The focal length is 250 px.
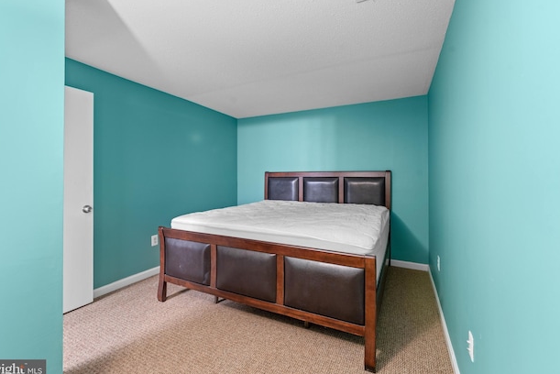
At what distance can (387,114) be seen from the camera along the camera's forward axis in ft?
11.4

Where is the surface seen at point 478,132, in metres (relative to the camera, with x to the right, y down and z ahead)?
(0.88, -0.24, 1.12)

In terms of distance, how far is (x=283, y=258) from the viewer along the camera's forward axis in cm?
183

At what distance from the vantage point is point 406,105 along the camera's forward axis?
3.35 metres

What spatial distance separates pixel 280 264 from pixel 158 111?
8.14 feet

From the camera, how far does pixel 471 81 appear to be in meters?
1.22

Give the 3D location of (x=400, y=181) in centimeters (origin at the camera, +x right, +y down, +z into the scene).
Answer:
(162, -8, 341)

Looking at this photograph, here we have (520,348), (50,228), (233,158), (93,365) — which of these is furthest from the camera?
(233,158)

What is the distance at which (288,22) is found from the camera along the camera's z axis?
1743 millimetres

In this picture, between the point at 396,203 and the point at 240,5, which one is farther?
the point at 396,203

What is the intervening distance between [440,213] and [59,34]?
2881mm

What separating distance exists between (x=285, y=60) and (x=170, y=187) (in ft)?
7.00

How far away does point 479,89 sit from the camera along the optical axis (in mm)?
1096

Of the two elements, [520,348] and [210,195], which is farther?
[210,195]

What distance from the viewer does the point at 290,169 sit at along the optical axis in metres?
4.18

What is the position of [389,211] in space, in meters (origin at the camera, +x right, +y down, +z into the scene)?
(1.50, 0.33, 3.44)

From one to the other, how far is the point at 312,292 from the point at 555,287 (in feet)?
4.30

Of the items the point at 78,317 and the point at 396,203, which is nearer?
the point at 78,317

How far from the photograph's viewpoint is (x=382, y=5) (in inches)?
62.4

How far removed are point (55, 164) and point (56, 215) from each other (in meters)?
0.26

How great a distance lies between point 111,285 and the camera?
2.59 meters

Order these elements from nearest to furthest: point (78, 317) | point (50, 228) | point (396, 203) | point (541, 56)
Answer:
point (541, 56) → point (50, 228) → point (78, 317) → point (396, 203)

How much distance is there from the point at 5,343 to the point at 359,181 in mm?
3502
